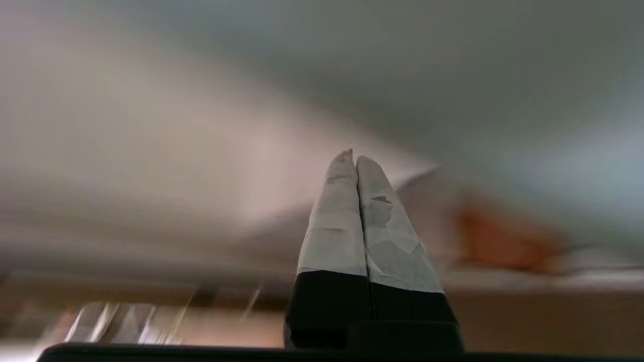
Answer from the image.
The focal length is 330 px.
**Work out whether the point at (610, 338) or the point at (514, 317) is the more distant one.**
the point at (514, 317)

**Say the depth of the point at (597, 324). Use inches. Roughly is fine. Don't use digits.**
twenty-four inches

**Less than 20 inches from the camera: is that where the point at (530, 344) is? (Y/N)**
N

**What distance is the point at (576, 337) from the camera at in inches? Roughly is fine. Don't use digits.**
twenty-five inches

